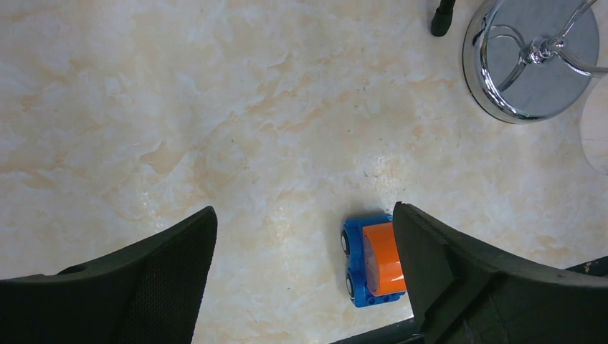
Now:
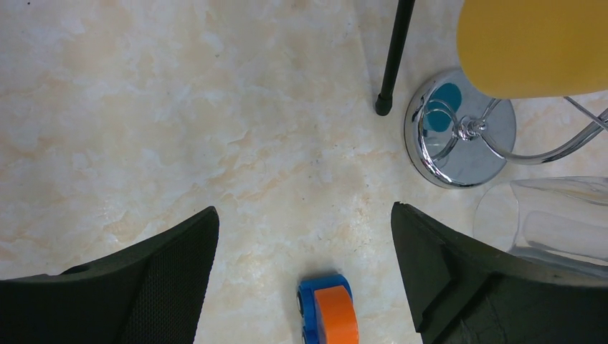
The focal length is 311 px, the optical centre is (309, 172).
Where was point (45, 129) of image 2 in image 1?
[76, 50]
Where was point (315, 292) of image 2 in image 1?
[364, 229]
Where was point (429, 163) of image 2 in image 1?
[492, 91]
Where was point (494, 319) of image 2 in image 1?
on the gripper
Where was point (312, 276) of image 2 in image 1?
[358, 215]
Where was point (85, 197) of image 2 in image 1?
[120, 125]
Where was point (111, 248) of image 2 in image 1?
[148, 180]
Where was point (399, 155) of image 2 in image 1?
[456, 84]
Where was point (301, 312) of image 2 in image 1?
[346, 251]
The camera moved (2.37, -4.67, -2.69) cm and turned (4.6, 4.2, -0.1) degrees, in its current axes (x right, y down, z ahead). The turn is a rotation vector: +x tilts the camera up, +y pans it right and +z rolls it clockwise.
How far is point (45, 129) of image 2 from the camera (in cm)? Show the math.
In image 1: (76, 50)
Lens distortion: small
With the camera's turn undone = (76, 50) rotated by (-4.6, -4.2, 0.1) degrees = (46, 71)
Parallax in y = 71 - 129 = -58 px
Pixels from centre = 71 - 172 = -101 px
Depth = (focal length * move down - pixels from centre * move ahead) / parallax = (311 * (-4.67) - (-101) * (-2.69)) / (-58) = (-1452.37 - 271.69) / (-58) = -1724.06 / (-58) = 29.7 cm
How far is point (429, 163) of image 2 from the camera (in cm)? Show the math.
In image 1: (492, 91)
Lens distortion: small
With the camera's turn undone = (492, 91) rotated by (-4.6, -4.2, 0.1) degrees = (460, 120)
Parallax in y = 120 - 163 = -43 px
Pixels from centre = 120 - 172 = -52 px
Depth = (focal length * move down - pixels from centre * move ahead) / parallax = (311 * (-4.67) - (-52) * (-2.69)) / (-43) = (-1452.37 - 139.88) / (-43) = -1592.25 / (-43) = 37.0 cm
